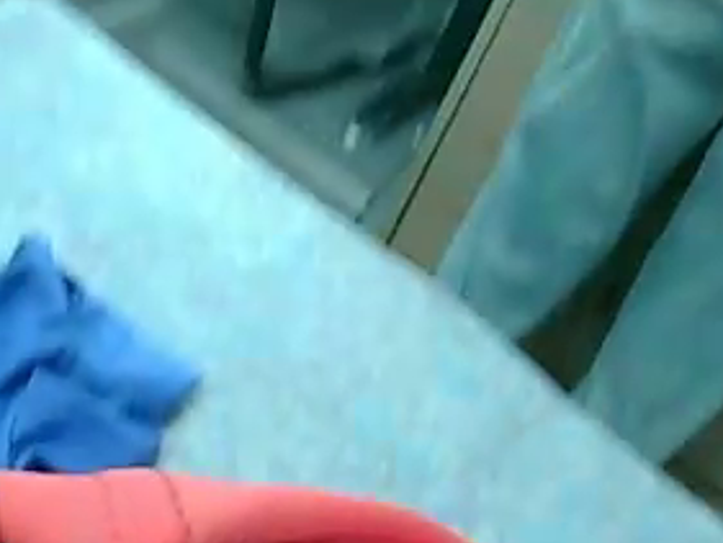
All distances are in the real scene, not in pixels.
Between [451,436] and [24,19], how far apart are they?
344mm

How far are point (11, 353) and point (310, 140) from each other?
1.46 metres

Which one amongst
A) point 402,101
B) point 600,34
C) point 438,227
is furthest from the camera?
point 402,101

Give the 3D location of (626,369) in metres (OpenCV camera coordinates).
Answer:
(0.245, 0.093, 1.157)

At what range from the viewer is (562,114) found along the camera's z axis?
1.08 m

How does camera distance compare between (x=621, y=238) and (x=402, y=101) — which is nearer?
(x=621, y=238)

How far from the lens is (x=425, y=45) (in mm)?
2117

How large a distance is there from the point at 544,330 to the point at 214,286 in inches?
30.56

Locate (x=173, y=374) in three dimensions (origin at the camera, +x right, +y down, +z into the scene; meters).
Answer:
(-0.083, 0.046, 0.520)

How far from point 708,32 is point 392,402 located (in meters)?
0.54

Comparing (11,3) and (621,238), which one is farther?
(621,238)

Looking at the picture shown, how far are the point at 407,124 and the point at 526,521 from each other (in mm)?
1510

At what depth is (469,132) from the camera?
133.9 centimetres

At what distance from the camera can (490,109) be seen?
131.3cm

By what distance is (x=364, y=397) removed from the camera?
1.868 ft

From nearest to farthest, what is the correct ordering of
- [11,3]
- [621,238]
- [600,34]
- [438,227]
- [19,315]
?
[19,315] → [11,3] → [600,34] → [621,238] → [438,227]

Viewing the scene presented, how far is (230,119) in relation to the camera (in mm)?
1871

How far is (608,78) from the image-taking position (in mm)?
1045

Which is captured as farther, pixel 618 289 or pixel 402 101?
pixel 402 101

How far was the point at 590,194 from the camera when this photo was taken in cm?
109.5

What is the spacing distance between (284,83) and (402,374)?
55.45 inches

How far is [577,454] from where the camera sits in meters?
0.60

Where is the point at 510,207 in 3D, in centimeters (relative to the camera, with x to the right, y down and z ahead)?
(13.6, -5.9, 113.5)
